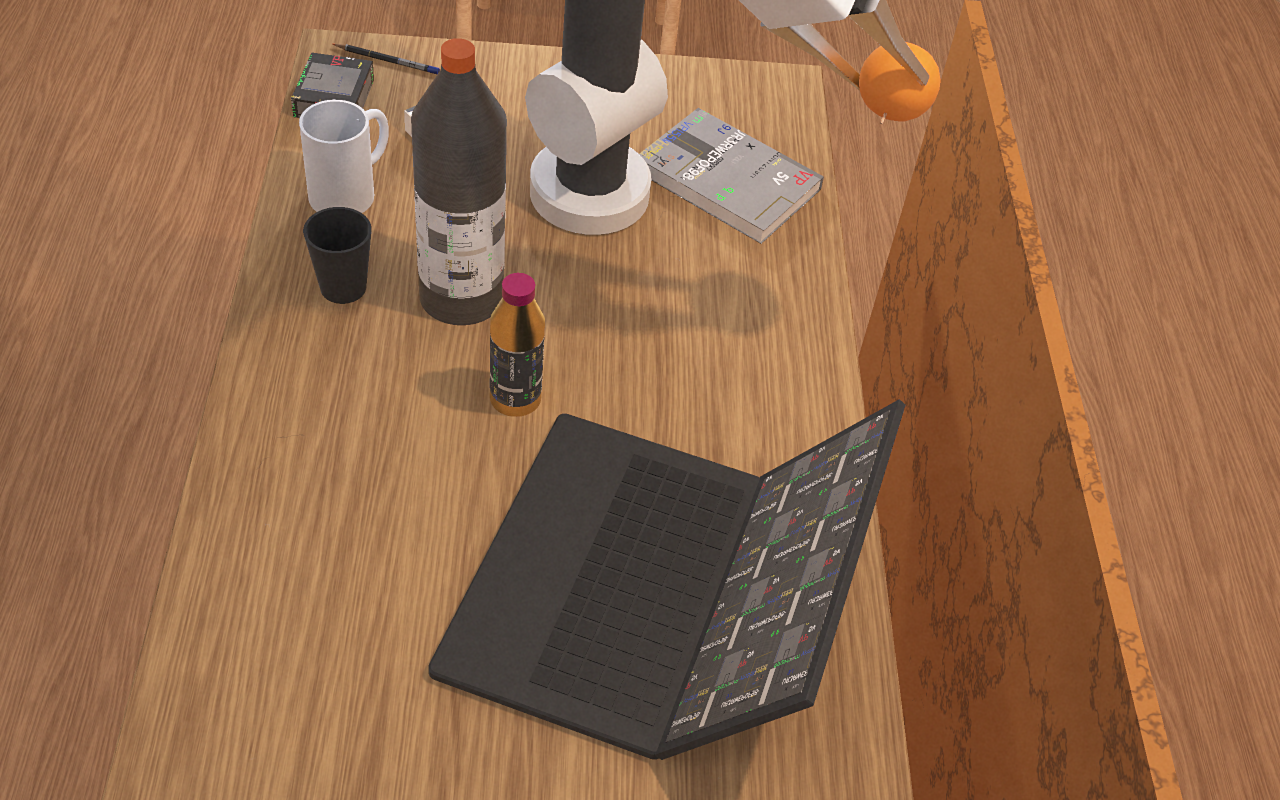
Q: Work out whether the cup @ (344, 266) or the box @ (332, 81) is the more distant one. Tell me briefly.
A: The box is further.
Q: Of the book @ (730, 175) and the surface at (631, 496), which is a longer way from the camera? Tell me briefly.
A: the book @ (730, 175)
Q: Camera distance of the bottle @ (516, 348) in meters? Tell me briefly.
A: Roughly 1.3 metres.
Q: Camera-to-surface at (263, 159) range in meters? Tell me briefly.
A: The surface at (263, 159) sits about 2.7 metres away.
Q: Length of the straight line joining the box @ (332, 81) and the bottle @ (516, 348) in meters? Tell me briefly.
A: roughly 0.5 metres
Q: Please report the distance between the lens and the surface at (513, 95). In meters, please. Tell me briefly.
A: The depth is 1.7 metres.
